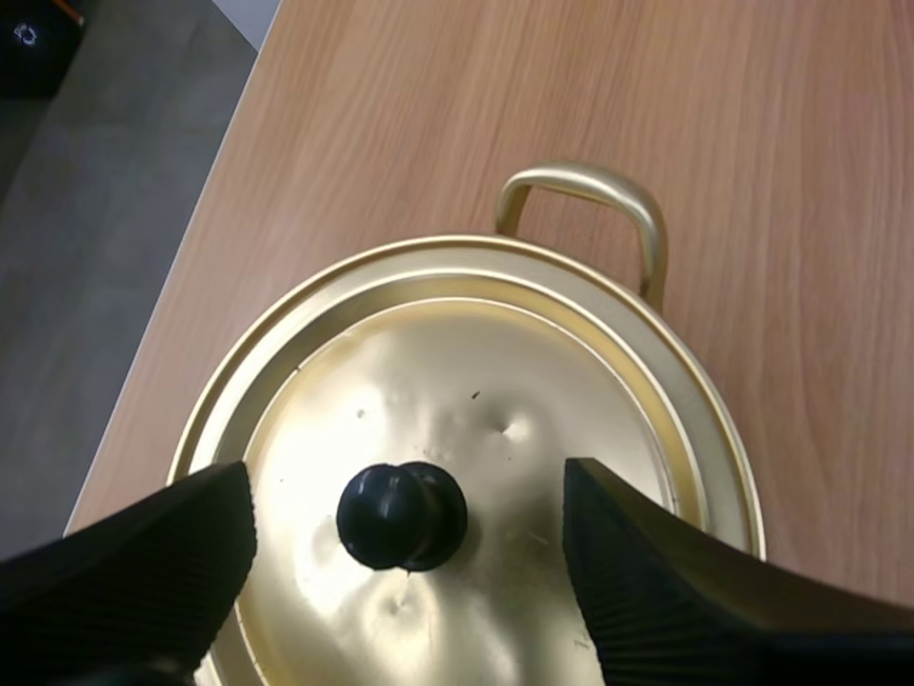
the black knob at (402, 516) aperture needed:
23mm
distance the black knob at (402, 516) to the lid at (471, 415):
40mm
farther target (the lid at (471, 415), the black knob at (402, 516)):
The lid
